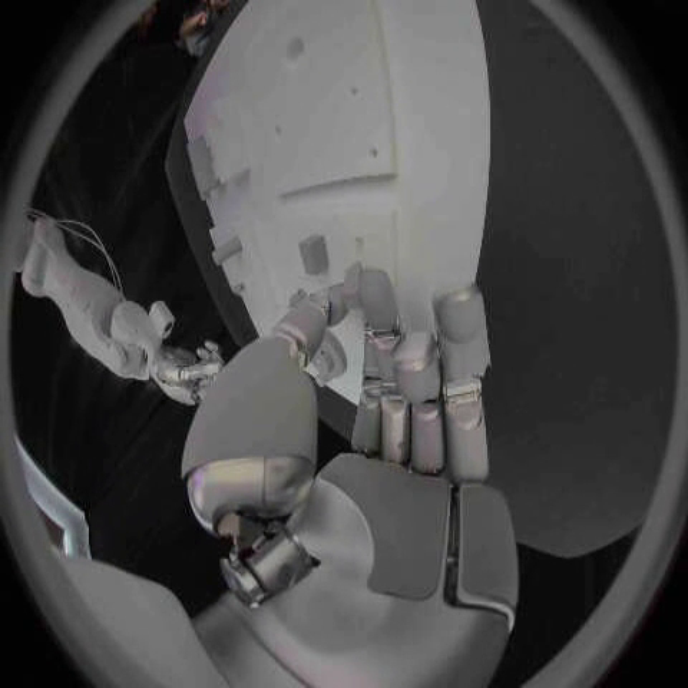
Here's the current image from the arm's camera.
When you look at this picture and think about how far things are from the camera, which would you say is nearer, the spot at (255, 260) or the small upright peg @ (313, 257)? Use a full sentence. The nearer to the camera, of the spot at (255, 260) and the small upright peg @ (313, 257), is the small upright peg @ (313, 257).
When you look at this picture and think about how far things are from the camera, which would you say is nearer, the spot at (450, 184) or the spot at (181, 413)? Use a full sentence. The nearer to the camera, of the spot at (450, 184) and the spot at (181, 413), is the spot at (450, 184).
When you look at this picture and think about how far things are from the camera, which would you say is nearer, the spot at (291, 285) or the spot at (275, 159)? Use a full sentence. The nearer to the camera, of the spot at (291, 285) and the spot at (275, 159), is the spot at (275, 159).
